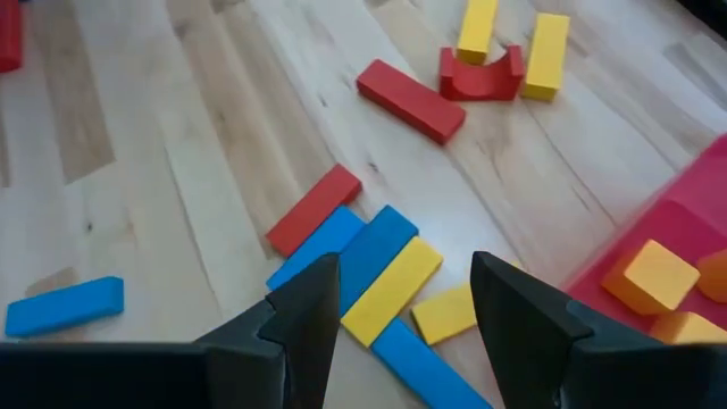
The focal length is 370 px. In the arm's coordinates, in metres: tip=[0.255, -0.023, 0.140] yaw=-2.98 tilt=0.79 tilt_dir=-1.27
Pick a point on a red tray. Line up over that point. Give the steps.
Red tray: at (682, 239)
Where the gripper would land: (414, 324)
Error right in the image ≈ 0.180 m
Error up in the image ≈ 0.054 m
Image right, in the arm's axes = (cos(yaw), sin(yaw)) = (cos(-2.98), sin(-2.98)) = (-0.987, -0.161)
Image up, in the arm's axes = (-sin(yaw), cos(yaw)) = (0.161, -0.987)
Move = error right × image right + error up × image up = 0.180 × (-0.987, -0.161) + 0.054 × (0.161, -0.987) = (-0.169, -0.082) m
Target = tip + move = (0.255, -0.023) + (-0.169, -0.082) = (0.086, -0.105) m
Distance to move = √((-0.169)² + (-0.082)²) = 0.188 m
Lined up to begin with (within 0.02 m)? 0.188 ≥ 0.02, so no
